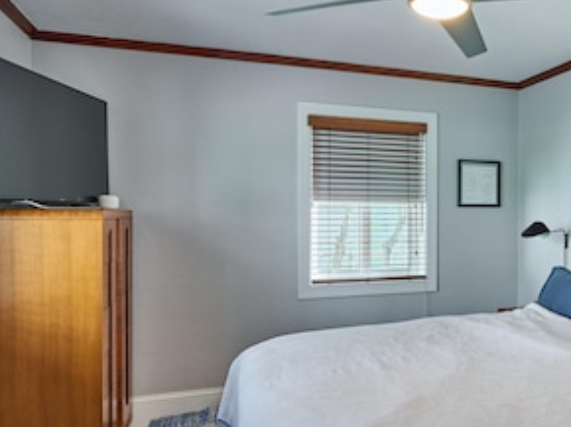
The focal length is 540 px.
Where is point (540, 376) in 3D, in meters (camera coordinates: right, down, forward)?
(1.09, 0.70, 2.11)

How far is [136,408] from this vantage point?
12.7 feet

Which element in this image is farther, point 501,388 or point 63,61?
point 63,61

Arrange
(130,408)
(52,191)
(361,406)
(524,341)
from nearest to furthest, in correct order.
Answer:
1. (361,406)
2. (524,341)
3. (52,191)
4. (130,408)

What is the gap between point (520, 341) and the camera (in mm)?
2662

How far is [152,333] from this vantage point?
395 cm

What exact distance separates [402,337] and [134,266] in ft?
6.41

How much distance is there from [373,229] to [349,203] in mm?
282

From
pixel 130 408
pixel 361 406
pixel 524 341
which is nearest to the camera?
pixel 361 406

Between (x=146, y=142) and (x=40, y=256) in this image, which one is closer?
(x=40, y=256)

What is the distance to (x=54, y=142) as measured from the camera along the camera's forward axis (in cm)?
324

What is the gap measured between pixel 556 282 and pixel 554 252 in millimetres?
702

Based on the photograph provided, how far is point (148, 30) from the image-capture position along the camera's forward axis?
144 inches

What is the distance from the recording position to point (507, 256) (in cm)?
438

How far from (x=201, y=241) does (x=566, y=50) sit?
9.46ft

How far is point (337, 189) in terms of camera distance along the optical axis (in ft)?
13.6

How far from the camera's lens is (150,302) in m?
3.95

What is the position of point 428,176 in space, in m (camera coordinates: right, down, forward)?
(1.18, -0.30, 4.22)

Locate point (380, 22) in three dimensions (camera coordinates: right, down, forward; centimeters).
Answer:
(59, -114, 317)

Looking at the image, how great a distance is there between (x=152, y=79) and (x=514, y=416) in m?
3.19

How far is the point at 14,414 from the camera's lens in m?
2.93

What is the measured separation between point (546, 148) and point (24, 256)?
11.6 feet

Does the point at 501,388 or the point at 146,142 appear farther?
the point at 146,142
